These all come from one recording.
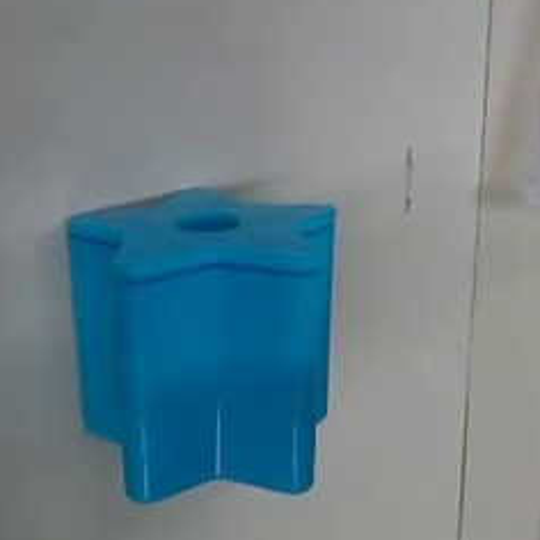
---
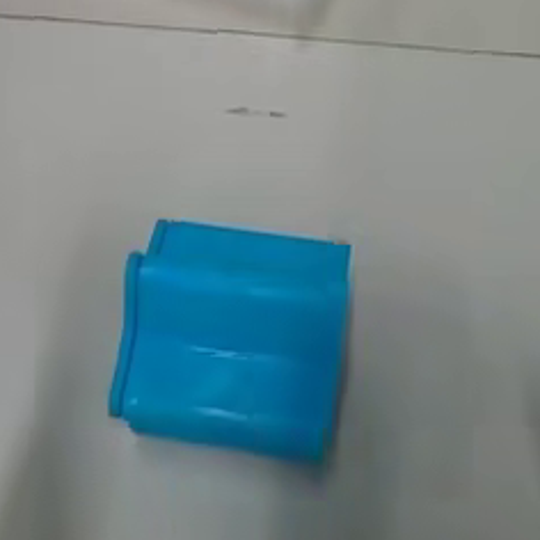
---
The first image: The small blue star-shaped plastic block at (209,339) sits ten centimetres from the camera.
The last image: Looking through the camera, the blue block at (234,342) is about thirteen centimetres away.
